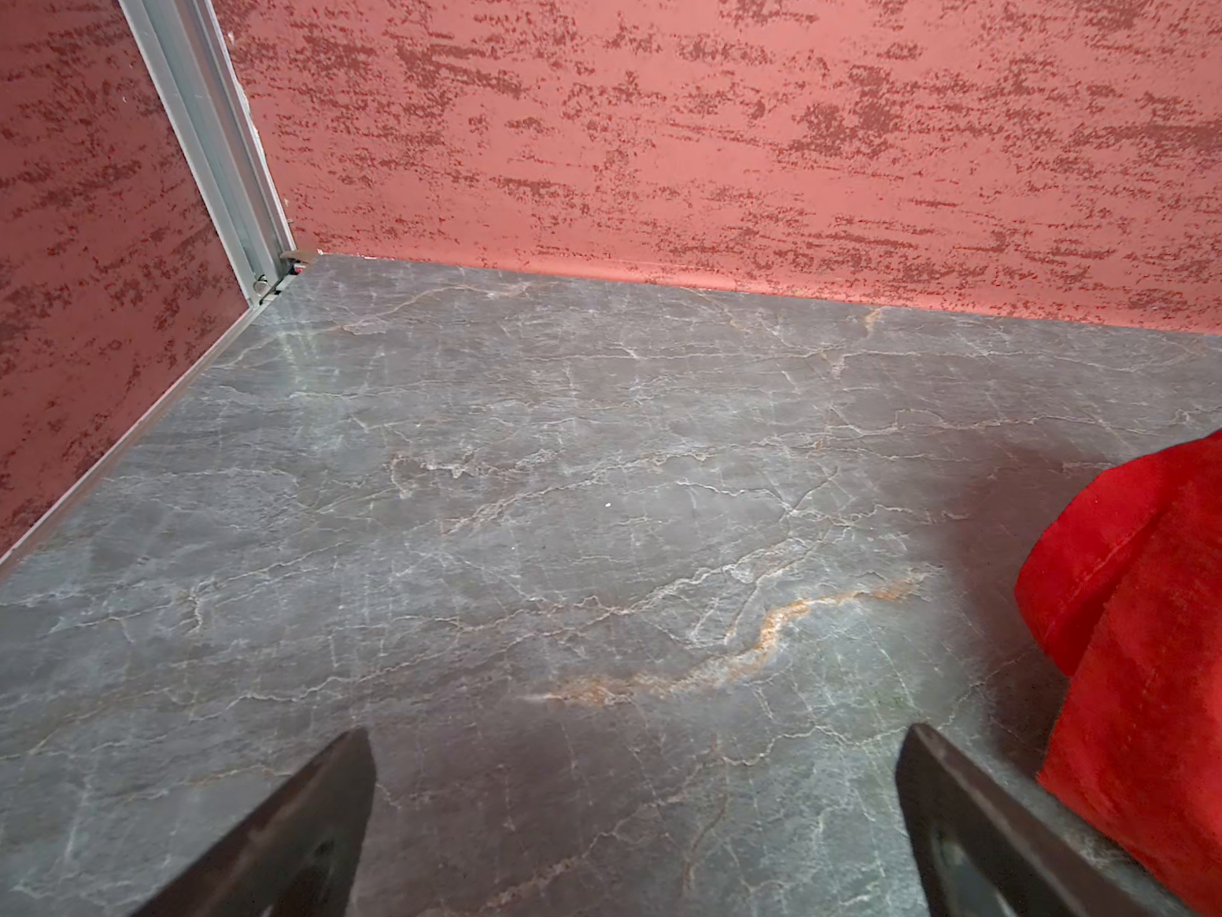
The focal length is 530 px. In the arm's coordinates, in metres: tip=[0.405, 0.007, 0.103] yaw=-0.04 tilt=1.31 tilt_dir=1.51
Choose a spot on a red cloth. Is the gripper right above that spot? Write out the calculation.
Red cloth: at (1209, 580)
Where the gripper would land: (604, 890)
Offset right in the picture ≈ 0.160 m
Offset up in the picture ≈ 0.047 m
Picture right, in the arm's axes = (cos(yaw), sin(yaw)) = (cos(-0.04), sin(-0.04)) = (0.999, -0.040)
Picture up, in the arm's axes = (-sin(yaw), cos(yaw)) = (0.040, 0.999)
Move = offset right × picture right + offset up × picture up = 0.160 × (0.999, -0.040) + 0.047 × (0.040, 0.999) = (0.162, 0.041) m
New position = tip + move = (0.405, 0.007) + (0.162, 0.041) = (0.567, 0.048) m
Length of the move = √(0.162² + 0.041²) = 0.167 m
Lined up (within 0.02 m)? 0.167 ≥ 0.02, so no
